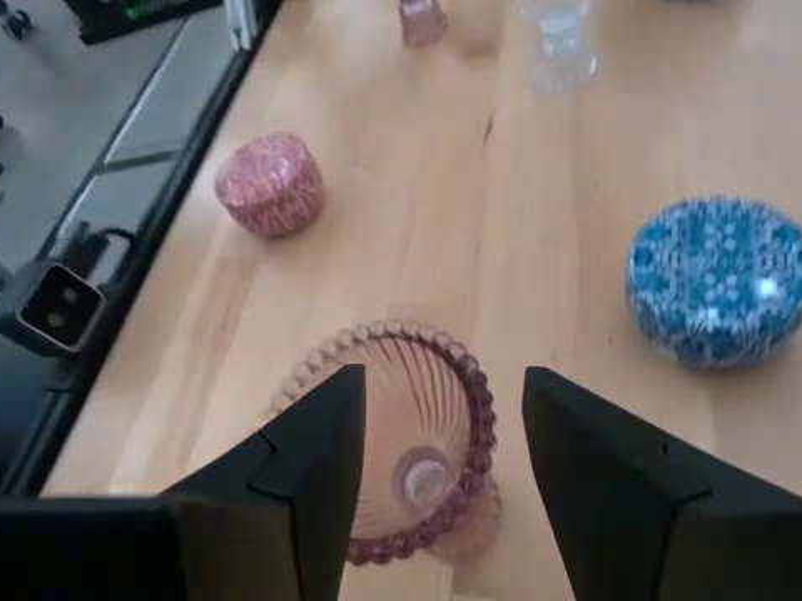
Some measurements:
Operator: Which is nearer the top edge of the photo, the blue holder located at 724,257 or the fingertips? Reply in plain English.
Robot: The blue holder located at 724,257 is nearer the top of the photo than the fingertips.
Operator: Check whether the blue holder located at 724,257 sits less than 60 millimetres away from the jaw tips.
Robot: no
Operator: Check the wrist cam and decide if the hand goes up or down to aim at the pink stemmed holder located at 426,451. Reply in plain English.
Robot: Down in the wrist-cam view.
